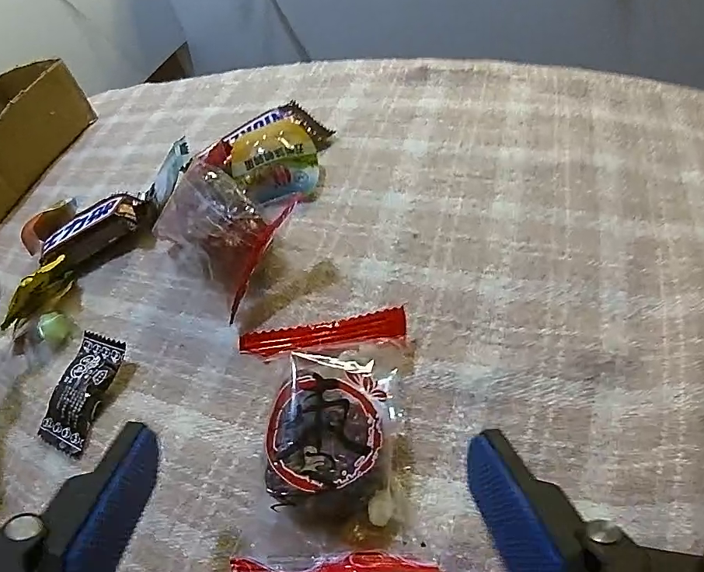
Operator: The plum pack at [329, 445]: more than 300 millimetres from the lens or not? Yes or no?
Robot: no
Operator: I want to know how far the plum pack at [329, 445] is from the spot at pixel [519, 12]. Measure in mm. Roughly is fine.
Robot: 651 millimetres
Operator: Who's farther from the camera here, the spot at pixel [427, 74] or the spot at pixel [308, 406]?
Robot: the spot at pixel [427, 74]
Operator: how far away is the spot at pixel [281, 23] from the camera in this shot
Measure in mm. Roughly is fine.
Robot: 685 millimetres
Operator: How much distance separates the camera from the spot at pixel [519, 12]? Measure in mm. Roughly is fine.
Robot: 556 millimetres
Operator: Which is closer: the spot at pixel [678, 298], the spot at pixel [164, 144]?
Robot: the spot at pixel [678, 298]
Operator: So how far away from us is the spot at pixel [471, 185] in this picture? Measure in mm. Roughly is fine.
Robot: 207 millimetres
